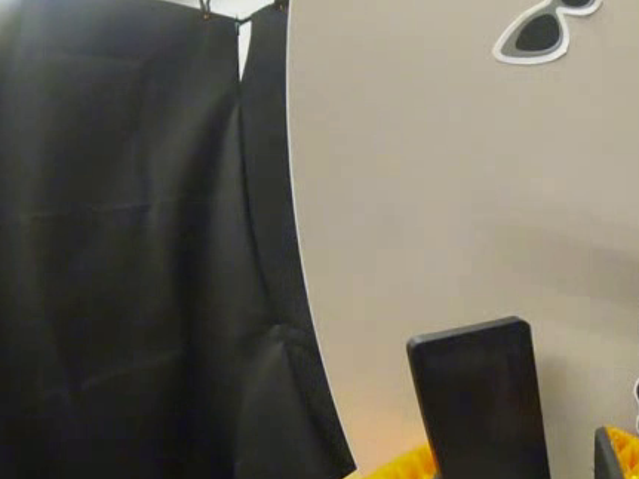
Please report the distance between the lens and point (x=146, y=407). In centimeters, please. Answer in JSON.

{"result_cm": 91.5}

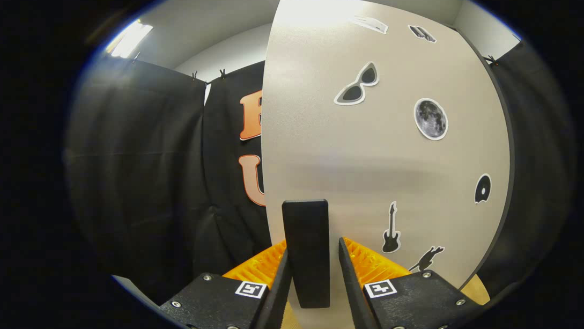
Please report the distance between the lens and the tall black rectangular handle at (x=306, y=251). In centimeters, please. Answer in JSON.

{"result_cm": 12.1}

